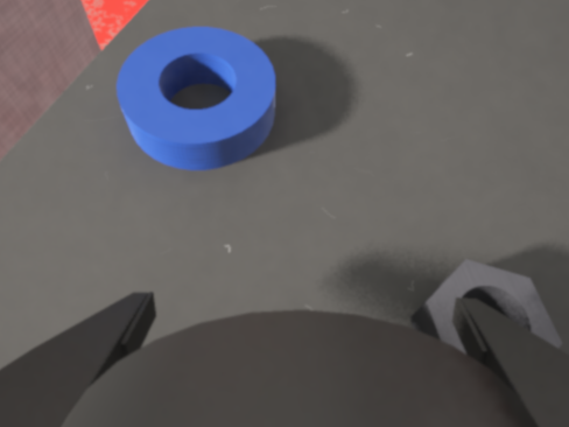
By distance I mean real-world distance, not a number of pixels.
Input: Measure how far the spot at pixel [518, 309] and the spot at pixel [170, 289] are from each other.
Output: 121 mm
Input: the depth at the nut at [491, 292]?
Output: 157 mm
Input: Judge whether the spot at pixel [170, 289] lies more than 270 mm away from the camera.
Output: No
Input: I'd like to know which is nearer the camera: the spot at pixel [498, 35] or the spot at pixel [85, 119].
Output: The spot at pixel [85, 119]
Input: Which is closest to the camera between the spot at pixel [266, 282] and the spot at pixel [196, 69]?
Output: The spot at pixel [266, 282]
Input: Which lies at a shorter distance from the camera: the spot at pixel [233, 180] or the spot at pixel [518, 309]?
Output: The spot at pixel [518, 309]
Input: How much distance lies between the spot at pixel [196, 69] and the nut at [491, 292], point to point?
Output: 154 mm
